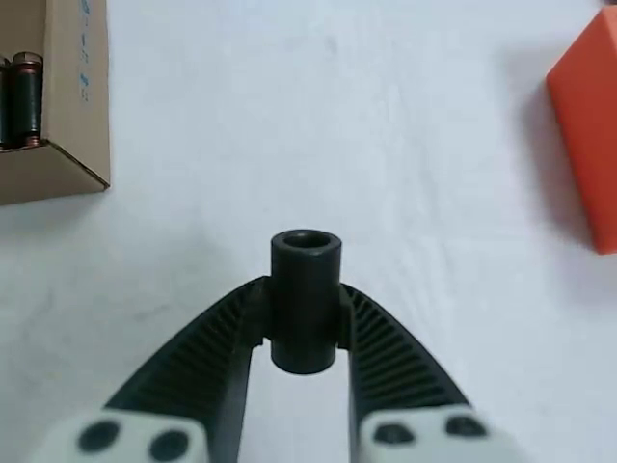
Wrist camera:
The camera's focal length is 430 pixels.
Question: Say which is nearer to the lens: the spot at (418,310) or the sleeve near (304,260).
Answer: the sleeve near (304,260)

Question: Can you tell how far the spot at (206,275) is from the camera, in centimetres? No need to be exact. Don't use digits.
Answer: twenty-one centimetres

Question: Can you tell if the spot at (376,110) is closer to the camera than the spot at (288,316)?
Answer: no

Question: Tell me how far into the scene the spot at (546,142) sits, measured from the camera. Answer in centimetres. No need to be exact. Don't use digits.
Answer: twenty-two centimetres

